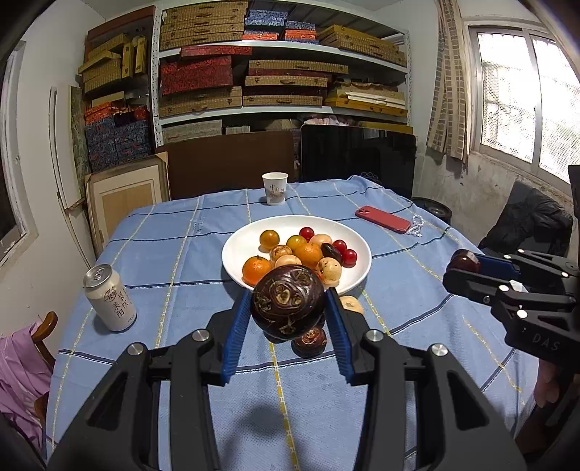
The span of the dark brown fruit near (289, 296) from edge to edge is forty millimetres.
